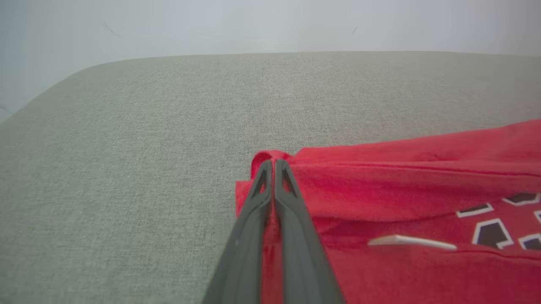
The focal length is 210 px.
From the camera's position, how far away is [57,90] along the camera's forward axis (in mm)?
282

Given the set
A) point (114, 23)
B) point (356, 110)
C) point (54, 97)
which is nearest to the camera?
point (356, 110)

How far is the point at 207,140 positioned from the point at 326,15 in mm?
489

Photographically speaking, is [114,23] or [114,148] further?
[114,23]

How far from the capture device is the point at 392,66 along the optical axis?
0.290 metres

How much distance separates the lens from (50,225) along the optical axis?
135mm

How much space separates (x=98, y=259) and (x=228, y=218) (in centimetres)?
8.2

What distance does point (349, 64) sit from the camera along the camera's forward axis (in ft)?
0.960

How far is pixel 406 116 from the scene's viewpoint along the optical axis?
7.99 inches

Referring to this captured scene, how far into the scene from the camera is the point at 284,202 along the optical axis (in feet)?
0.265

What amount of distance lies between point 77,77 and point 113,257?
0.337 meters

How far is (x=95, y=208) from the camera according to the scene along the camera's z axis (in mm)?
142

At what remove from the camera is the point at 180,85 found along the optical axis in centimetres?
25.4

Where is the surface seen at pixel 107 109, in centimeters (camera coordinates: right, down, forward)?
(-18.4, -6.0, 22.6)

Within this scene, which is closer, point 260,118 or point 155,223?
point 155,223

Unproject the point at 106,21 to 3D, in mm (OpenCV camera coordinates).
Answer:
(-380, -327, 452)

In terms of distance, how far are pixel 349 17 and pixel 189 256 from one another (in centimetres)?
60.1

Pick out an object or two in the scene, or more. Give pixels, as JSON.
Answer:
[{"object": "garment", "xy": [380, 186]}]
